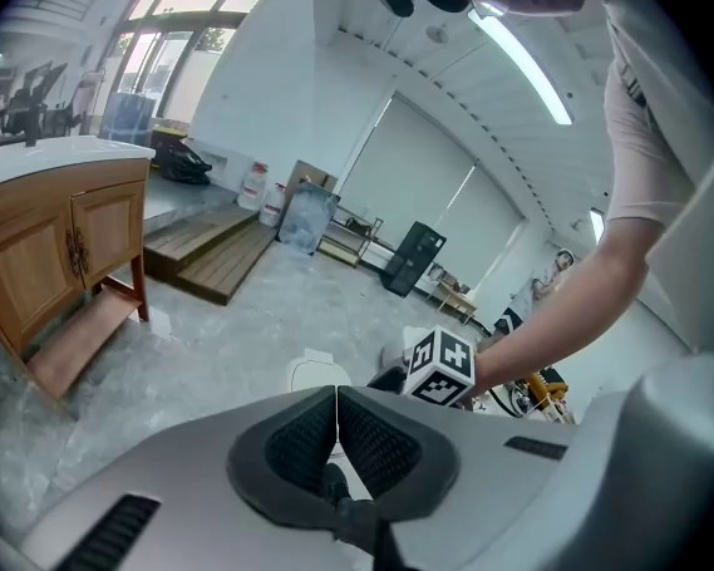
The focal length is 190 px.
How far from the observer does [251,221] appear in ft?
6.43

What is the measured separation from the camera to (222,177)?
194.2 cm

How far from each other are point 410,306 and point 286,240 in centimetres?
194.5

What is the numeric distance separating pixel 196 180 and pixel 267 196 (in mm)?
910

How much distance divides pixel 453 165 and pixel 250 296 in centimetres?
345.6

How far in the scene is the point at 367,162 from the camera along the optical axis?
8.123ft

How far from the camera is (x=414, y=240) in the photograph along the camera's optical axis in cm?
261.4

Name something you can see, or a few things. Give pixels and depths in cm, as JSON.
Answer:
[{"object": "bin", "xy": [315, 375], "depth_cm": 50.6}]

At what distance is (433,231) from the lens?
2.47 meters

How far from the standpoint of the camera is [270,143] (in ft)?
6.61

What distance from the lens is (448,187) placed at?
9.452 ft

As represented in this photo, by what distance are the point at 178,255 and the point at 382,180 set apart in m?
2.67

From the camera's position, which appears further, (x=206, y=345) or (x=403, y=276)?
(x=403, y=276)

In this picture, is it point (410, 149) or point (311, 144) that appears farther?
point (410, 149)

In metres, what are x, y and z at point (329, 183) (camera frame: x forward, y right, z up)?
(2.408, -0.352, 1.389)

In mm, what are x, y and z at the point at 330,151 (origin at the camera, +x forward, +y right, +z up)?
(2254, -314, 1810)

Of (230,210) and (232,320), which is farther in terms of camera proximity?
(230,210)

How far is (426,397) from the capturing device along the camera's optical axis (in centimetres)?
21.5
